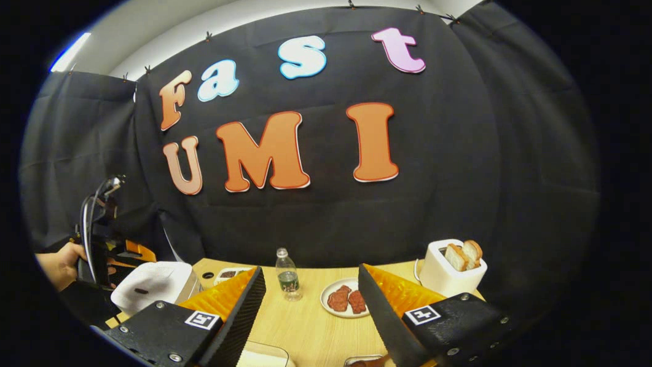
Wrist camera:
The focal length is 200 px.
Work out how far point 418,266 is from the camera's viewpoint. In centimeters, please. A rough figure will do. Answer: 63 cm, roughly.
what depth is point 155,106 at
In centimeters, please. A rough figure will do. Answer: Approximately 68 cm.
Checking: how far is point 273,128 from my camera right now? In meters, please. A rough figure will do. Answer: 0.68 m from the camera.
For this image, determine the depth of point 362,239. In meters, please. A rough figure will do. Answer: Around 0.73 m.
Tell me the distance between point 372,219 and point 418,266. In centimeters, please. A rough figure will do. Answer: 28 cm
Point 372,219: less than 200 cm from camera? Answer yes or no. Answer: Yes
